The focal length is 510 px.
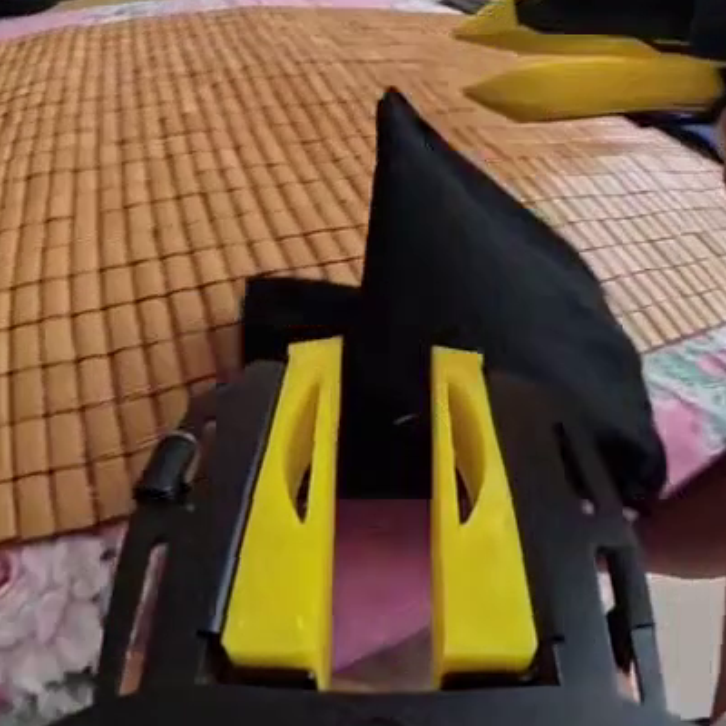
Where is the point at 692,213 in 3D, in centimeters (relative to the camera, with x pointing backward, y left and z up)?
(-59.0, -44.7, 20.2)

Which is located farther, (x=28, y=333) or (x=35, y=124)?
(x=35, y=124)

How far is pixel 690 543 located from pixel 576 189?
43.9 centimetres

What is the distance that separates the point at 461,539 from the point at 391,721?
0.106 ft

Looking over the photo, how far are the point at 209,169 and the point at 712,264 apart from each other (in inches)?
23.23

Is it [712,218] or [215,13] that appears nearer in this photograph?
[712,218]

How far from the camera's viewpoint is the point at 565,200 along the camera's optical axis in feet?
1.80

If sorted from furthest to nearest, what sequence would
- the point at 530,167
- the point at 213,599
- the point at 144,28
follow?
the point at 144,28 > the point at 530,167 > the point at 213,599

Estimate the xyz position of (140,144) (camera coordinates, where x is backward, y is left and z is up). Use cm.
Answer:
(-51.3, 25.1, 24.1)

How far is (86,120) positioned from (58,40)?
0.34 meters

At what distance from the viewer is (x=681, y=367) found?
0.42m

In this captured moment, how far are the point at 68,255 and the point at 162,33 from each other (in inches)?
22.29

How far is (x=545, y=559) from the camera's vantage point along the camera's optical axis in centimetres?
7.2

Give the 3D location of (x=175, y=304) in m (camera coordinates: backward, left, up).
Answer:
(-0.381, 0.146, 0.045)

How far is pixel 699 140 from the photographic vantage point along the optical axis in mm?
726

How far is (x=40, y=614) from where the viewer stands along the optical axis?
243mm

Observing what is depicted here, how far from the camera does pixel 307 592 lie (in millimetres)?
70

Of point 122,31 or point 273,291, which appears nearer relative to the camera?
point 273,291

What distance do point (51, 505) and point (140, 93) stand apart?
540 mm

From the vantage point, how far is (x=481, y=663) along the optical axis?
6.1 cm

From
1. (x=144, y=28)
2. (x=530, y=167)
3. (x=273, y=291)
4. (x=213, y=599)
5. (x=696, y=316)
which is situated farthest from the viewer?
(x=144, y=28)

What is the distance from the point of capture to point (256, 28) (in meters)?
0.75

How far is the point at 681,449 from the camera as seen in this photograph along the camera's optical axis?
0.39m
